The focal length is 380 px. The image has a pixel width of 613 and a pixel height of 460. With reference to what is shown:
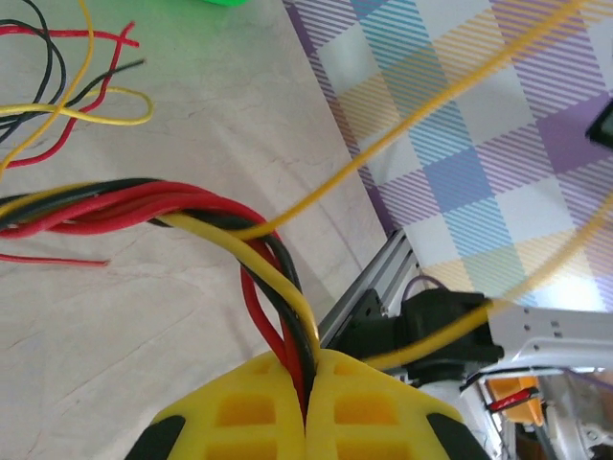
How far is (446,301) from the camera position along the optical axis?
358 mm

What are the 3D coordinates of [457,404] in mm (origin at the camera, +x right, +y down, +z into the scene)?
(272, 302, 649)

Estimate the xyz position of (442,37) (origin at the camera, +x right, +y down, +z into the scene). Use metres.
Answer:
(0.214, -0.293, 0.566)

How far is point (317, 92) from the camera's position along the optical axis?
578 mm

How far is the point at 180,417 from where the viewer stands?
6.3cm

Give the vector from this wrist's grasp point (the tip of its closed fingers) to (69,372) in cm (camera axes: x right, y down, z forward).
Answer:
(-13.0, 4.3, 11.5)

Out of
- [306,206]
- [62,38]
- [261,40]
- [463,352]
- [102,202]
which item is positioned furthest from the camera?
[261,40]

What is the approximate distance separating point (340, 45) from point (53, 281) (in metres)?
0.583

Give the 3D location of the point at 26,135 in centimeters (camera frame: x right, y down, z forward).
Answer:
(-16.7, -5.8, 22.6)

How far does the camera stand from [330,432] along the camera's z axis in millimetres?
58

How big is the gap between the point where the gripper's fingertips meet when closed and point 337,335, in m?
0.336

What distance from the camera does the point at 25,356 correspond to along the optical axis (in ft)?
0.636

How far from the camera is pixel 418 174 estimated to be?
2.131 feet

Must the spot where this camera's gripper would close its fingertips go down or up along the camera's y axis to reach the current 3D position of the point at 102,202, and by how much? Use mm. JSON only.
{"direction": "up", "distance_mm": 41}

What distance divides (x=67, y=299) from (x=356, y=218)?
1.334 feet

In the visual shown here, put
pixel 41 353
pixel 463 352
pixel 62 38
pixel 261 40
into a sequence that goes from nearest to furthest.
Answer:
pixel 41 353
pixel 62 38
pixel 463 352
pixel 261 40

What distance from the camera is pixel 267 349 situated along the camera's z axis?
333 millimetres

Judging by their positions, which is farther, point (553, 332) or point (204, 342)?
point (553, 332)

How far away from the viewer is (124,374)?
0.230 metres

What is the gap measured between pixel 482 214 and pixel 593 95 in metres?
0.218

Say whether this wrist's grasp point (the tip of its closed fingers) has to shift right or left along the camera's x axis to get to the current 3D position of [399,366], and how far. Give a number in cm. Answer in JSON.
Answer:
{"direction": "right", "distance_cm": 9.3}

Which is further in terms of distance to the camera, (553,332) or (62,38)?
(553,332)

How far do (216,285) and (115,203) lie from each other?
242mm

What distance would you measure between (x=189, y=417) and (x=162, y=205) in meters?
0.039

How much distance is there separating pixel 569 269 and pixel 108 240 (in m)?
0.656

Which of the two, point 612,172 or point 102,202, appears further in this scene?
point 612,172

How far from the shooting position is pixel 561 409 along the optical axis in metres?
1.089
